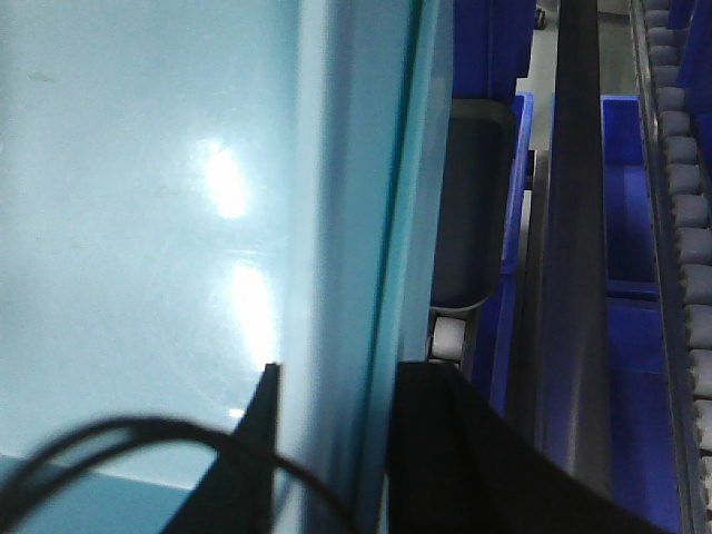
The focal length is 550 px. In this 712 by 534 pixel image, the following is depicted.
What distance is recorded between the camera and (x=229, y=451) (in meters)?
0.077

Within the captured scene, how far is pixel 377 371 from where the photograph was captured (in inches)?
3.91

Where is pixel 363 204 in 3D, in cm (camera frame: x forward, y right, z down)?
(8.7, 0.1, -0.7)

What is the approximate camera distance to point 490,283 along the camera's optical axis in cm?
41.8

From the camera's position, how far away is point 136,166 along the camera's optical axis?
188mm

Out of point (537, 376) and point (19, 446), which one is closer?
point (19, 446)

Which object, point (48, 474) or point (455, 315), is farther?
point (455, 315)

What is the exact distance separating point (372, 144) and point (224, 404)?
0.127 meters

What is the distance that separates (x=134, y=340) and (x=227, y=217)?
0.055 m

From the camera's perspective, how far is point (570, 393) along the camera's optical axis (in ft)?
1.051

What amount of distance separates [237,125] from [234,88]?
0.012m

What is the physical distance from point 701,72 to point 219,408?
0.506 m

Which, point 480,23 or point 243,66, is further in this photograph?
point 480,23

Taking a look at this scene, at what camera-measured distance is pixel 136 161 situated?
0.188 m

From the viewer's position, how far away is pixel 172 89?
18.1 cm

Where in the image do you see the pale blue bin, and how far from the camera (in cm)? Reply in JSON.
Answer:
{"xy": [132, 223], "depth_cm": 18.9}

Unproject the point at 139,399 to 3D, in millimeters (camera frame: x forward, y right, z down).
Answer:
(188, -73, 52)

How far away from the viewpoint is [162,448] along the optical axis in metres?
0.202
